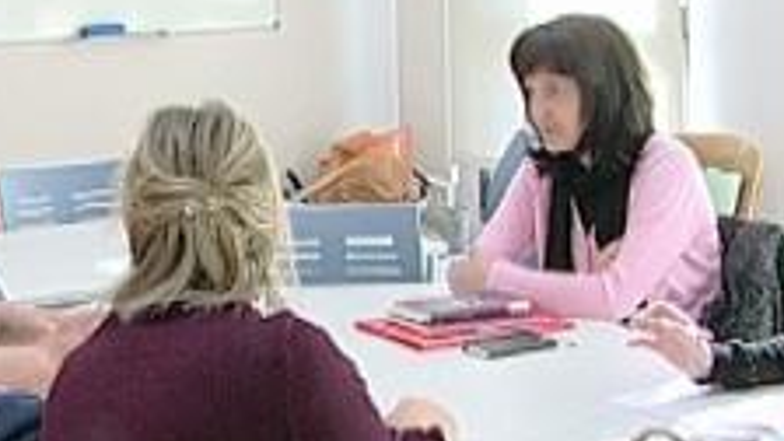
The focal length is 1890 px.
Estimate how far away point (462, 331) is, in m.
3.244
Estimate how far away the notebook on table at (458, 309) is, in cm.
334.2
